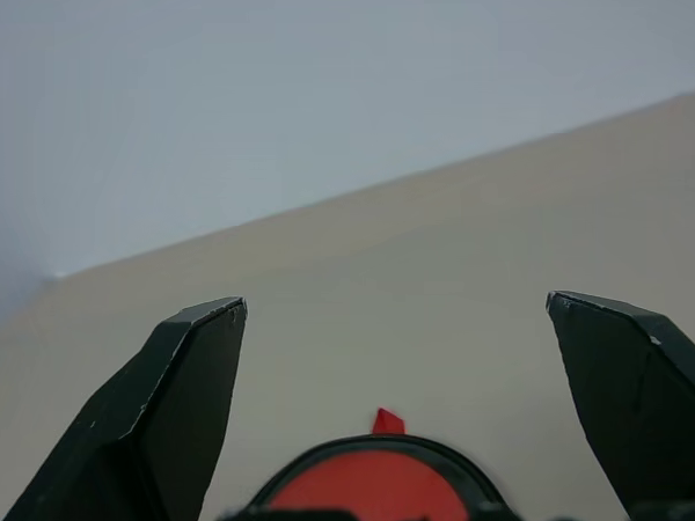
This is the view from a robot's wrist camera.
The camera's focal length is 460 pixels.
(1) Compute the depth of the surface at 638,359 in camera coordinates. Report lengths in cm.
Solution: Approximately 7 cm
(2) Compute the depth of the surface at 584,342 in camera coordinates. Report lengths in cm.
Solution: Approximately 9 cm
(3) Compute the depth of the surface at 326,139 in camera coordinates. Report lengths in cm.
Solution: Approximately 62 cm
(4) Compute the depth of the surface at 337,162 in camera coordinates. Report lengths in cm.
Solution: Approximately 64 cm
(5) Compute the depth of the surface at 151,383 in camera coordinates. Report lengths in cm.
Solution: Approximately 6 cm
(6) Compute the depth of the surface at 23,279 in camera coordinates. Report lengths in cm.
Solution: Approximately 78 cm
